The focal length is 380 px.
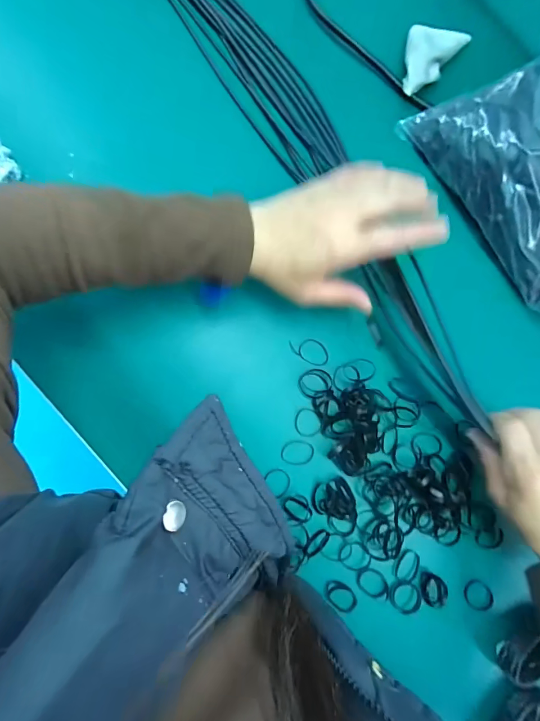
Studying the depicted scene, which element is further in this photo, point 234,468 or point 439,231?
point 439,231

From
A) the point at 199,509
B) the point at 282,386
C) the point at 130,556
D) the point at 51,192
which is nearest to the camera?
the point at 130,556

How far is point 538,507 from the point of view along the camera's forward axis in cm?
28.9

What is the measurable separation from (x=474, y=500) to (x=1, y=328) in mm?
413

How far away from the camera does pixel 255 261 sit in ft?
0.948

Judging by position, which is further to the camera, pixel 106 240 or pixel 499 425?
pixel 499 425

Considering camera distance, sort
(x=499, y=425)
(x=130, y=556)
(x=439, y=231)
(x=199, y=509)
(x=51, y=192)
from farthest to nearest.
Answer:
(x=499, y=425) → (x=439, y=231) → (x=51, y=192) → (x=199, y=509) → (x=130, y=556)

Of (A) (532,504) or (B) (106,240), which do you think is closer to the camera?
(B) (106,240)

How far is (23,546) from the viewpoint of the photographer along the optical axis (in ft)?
0.444

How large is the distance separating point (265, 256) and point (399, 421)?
0.203m

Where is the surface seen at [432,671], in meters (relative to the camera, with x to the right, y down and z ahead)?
(0.160, 0.306, 0.378)

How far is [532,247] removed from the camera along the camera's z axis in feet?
1.203

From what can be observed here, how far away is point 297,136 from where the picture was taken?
38.7 cm

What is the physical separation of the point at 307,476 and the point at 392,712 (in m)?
0.179

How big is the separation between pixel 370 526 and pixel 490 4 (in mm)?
543

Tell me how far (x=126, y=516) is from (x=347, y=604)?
0.994 ft

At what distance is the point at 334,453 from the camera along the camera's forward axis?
35.1cm

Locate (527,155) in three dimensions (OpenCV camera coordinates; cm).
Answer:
(22.4, -17.8, 33.4)

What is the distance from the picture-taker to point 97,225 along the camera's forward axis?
249 millimetres

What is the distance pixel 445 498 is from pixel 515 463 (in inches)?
3.06

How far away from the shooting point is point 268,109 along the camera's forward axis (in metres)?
0.384

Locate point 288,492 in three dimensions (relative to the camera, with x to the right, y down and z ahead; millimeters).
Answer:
(17, 121, 354)

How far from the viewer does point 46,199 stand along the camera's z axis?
0.237 metres
